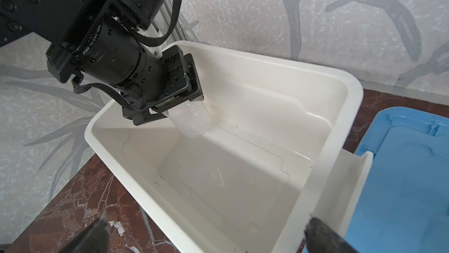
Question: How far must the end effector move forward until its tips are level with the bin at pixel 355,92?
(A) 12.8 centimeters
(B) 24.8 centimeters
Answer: (A)

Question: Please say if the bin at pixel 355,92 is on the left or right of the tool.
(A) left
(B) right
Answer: (B)

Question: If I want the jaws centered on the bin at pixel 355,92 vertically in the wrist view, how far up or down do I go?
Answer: 1.1 centimeters up

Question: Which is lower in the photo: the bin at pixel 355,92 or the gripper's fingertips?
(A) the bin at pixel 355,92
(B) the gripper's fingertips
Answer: (B)

